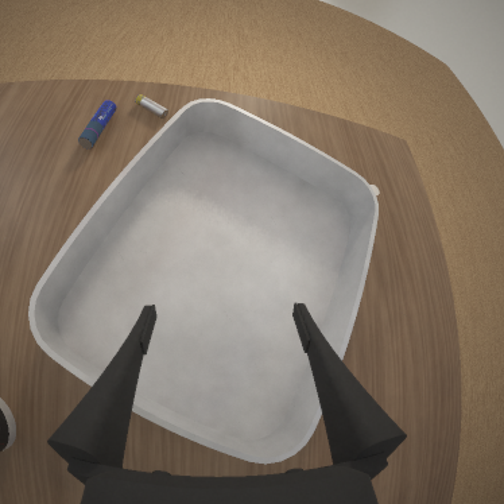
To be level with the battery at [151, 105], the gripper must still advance 24.9 cm.
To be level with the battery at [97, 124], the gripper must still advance 20.3 cm.
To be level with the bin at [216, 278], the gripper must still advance 10.7 cm.
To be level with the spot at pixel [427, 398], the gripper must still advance 2.2 cm.
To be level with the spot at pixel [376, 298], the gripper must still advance 11.7 cm.
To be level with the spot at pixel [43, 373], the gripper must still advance 1.0 cm.
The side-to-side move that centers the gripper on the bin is 0.8 cm left.
